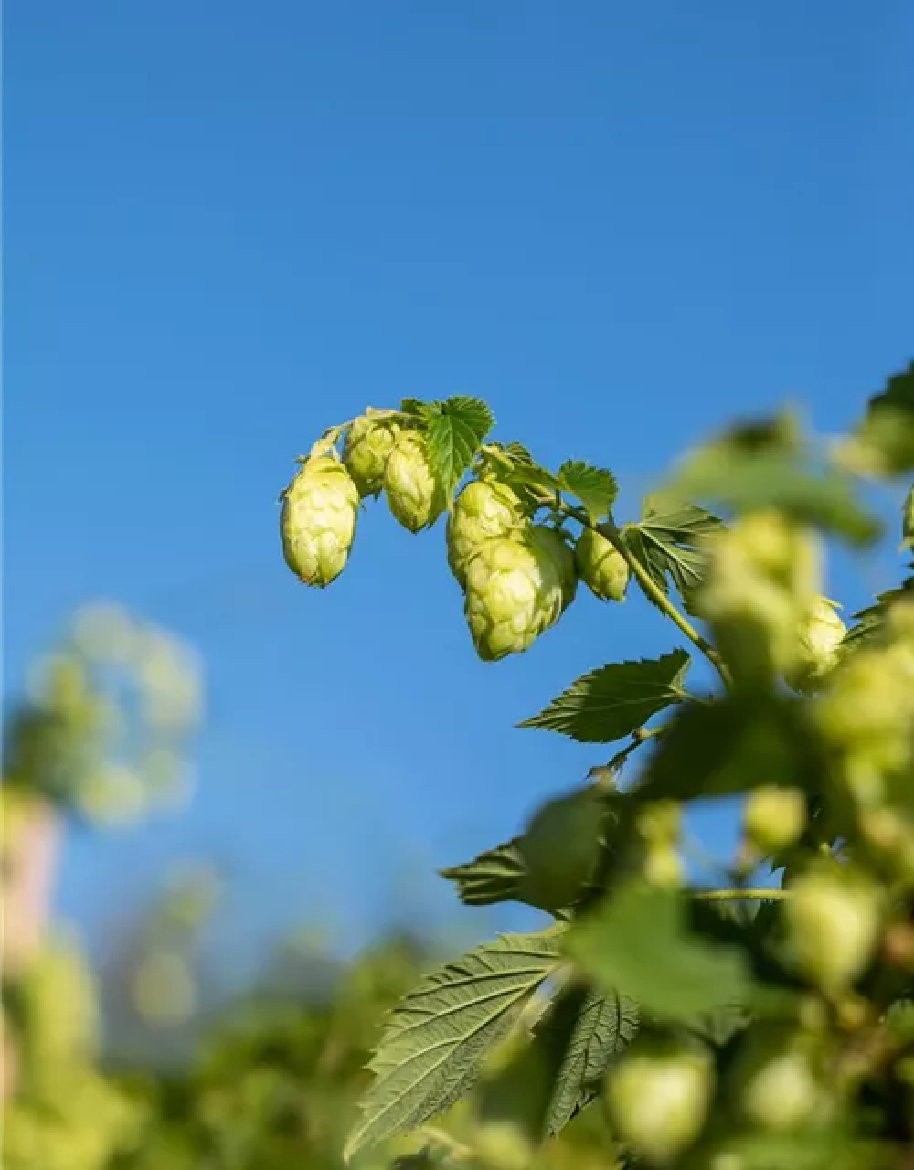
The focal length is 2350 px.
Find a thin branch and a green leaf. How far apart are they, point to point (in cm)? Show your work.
Thin branch: pixel (649, 585), depth ≈ 56.8 cm
Green leaf: pixel (450, 1031), depth ≈ 51.7 cm
Offset across the image ≈ 10.9 cm
Depth offset = 56.8 - 51.7 = 5.1 cm
Straight-line distance = sqrt(offset across the image^2 + depth offset^2) = sqrt(10.9^2 + 5.1^2) = 12.0 cm
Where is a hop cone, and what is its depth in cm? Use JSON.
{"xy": [518, 591], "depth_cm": 57.3}
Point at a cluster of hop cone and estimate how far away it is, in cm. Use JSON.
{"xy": [479, 531], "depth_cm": 59.8}
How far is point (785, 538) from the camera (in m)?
0.36
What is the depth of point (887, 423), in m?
0.39
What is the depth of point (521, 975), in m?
0.51
